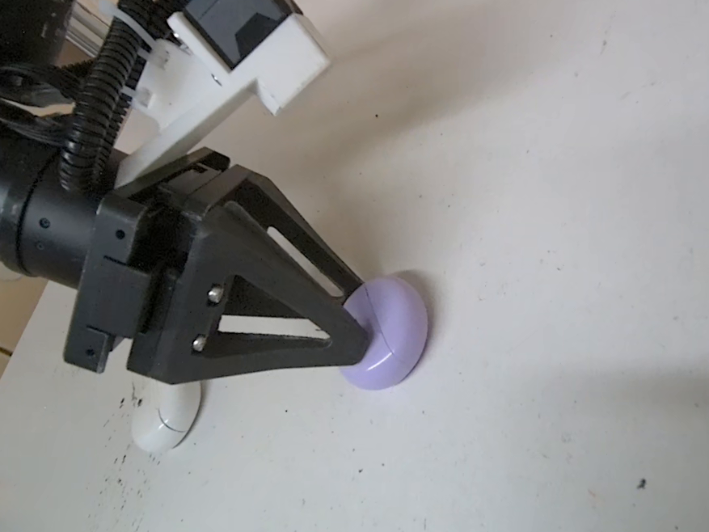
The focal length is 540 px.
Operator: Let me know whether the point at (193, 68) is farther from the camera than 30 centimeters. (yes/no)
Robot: no
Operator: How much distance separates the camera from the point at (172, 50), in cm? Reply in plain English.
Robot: Along the camera's viewing axis, the point at (172, 50) is 22.5 centimeters out.
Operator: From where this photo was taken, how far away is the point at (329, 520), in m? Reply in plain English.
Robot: The point at (329, 520) is at a depth of 0.240 meters.
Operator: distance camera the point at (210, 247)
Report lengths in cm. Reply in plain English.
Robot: The point at (210, 247) sits 21.5 centimeters from the camera.
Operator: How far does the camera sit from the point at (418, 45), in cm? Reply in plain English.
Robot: Seen from the camera, the point at (418, 45) lies at a depth of 36.4 centimeters.
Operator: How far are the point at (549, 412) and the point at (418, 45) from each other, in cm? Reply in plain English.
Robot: Between the point at (549, 412) and the point at (418, 45), the distance is 25.9 centimeters.
